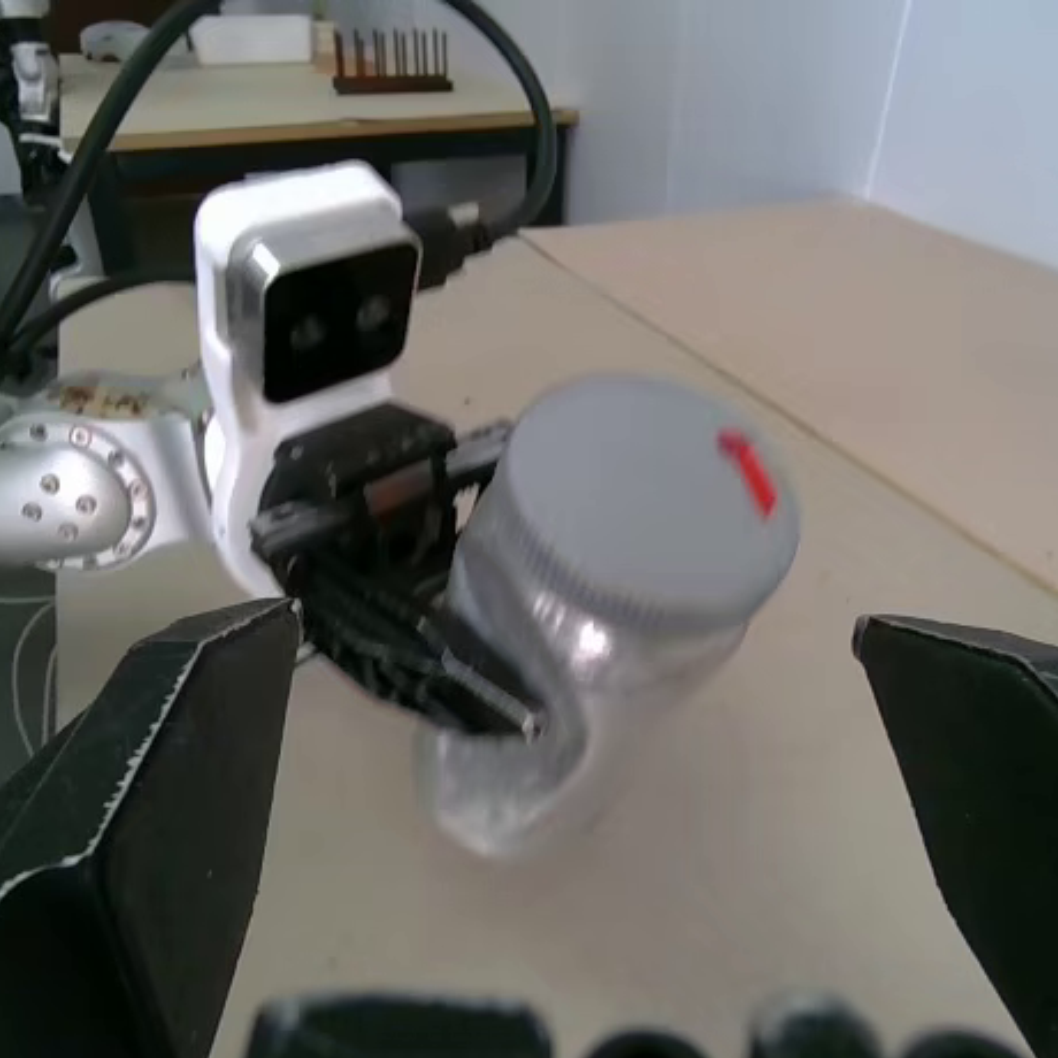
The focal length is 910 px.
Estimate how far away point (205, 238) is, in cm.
20.3
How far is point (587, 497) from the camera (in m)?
0.159
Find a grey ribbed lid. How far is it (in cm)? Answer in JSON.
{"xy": [619, 495], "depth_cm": 15.9}
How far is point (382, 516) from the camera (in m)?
0.225
